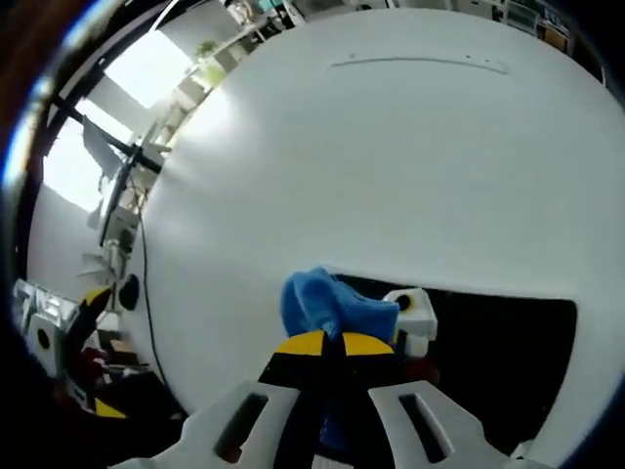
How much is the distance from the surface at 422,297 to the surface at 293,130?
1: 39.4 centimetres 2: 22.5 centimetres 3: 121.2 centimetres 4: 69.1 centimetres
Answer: 2
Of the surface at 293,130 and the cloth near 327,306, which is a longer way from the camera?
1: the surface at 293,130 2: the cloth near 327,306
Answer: 1
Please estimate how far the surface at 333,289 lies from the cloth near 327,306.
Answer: 1.1 centimetres
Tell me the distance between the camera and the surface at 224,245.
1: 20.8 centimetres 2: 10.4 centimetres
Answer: 1
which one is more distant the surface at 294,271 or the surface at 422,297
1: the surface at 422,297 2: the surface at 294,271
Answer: 2
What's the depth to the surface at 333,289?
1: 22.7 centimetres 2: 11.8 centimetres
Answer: 2
